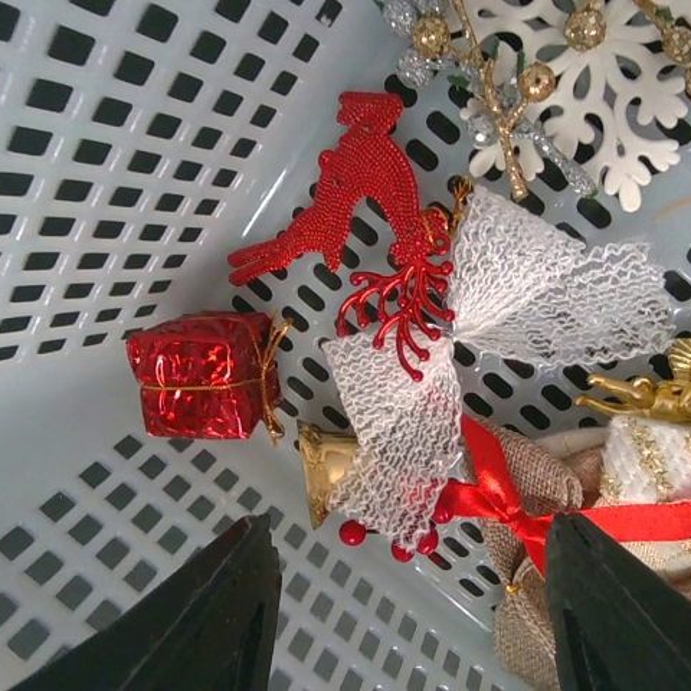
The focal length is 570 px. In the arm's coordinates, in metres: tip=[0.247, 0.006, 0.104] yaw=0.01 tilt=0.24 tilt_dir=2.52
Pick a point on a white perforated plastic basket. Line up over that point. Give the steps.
White perforated plastic basket: at (131, 140)
Going straight down, the gripper lands at: (459, 386)
Error right in the picture ≈ -0.071 m
Error up in the picture ≈ 0.068 m
Picture right, in the arm's axes = (cos(yaw), sin(yaw)) = (cos(0.01), sin(0.01)) = (1.000, 0.010)
Picture up, in the arm's axes = (-sin(yaw), cos(yaw)) = (-0.010, 1.000)
Move = error right * picture right + error up * picture up = -0.071 * (1.000, 0.010) + 0.068 * (-0.010, 1.000) = (-0.072, 0.067) m
New position = tip + move = (0.247, 0.006) + (-0.072, 0.067) = (0.175, 0.073) m
Distance to move = sqrt((-0.072)^2 + 0.067^2) = 0.098 m
Lined up to begin with (within 0.02 m)? 0.098 >= 0.02, so no
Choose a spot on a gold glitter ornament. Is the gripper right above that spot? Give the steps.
Gold glitter ornament: at (537, 79)
Going straight down, the gripper lands at: (459, 386)
Error right in the picture ≈ 0.018 m
Error up in the picture ≈ 0.080 m
Picture right, in the arm's axes = (cos(yaw), sin(yaw)) = (cos(0.01), sin(0.01)) = (1.000, 0.010)
Picture up, in the arm's axes = (-sin(yaw), cos(yaw)) = (-0.010, 1.000)
Move = error right * picture right + error up * picture up = 0.018 * (1.000, 0.010) + 0.080 * (-0.010, 1.000) = (0.017, 0.080) m
New position = tip + move = (0.247, 0.006) + (0.017, 0.080) = (0.264, 0.086) m
Distance to move = sqrt(0.017^2 + 0.080^2) = 0.082 m
Lined up (within 0.02 m)? 0.082 >= 0.02, so no
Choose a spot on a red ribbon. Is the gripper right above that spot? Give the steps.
Red ribbon: at (493, 500)
Going straight down, the gripper lands at: (459, 386)
Error right in the picture ≈ 0.012 m
Error up in the picture ≈ -0.030 m
Picture right, in the arm's axes = (cos(yaw), sin(yaw)) = (cos(0.01), sin(0.01)) = (1.000, 0.010)
Picture up, in the arm's axes = (-sin(yaw), cos(yaw)) = (-0.010, 1.000)
Move = error right * picture right + error up * picture up = 0.012 * (1.000, 0.010) + (-0.030) * (-0.010, 1.000) = (0.012, -0.030) m
New position = tip + move = (0.247, 0.006) + (0.012, -0.030) = (0.259, -0.024) m
Distance to move = sqrt(0.012^2 + (-0.030)^2) = 0.032 m
Lined up (within 0.02 m)? 0.032 >= 0.02, so no
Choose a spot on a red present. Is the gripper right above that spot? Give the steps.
Red present: at (205, 367)
Going straight down, the gripper lands at: (459, 386)
Error right in the picture ≈ -0.071 m
Error up in the picture ≈ 0.008 m
Picture right, in the arm's axes = (cos(yaw), sin(yaw)) = (cos(0.01), sin(0.01)) = (1.000, 0.010)
Picture up, in the arm's axes = (-sin(yaw), cos(yaw)) = (-0.010, 1.000)
Move = error right * picture right + error up * picture up = -0.071 * (1.000, 0.010) + 0.008 * (-0.010, 1.000) = (-0.071, 0.007) m
New position = tip + move = (0.247, 0.006) + (-0.071, 0.007) = (0.176, 0.013) m
Distance to move = sqrt((-0.071)^2 + 0.007^2) = 0.071 m
Lined up (within 0.02 m)? 0.071 >= 0.02, so no
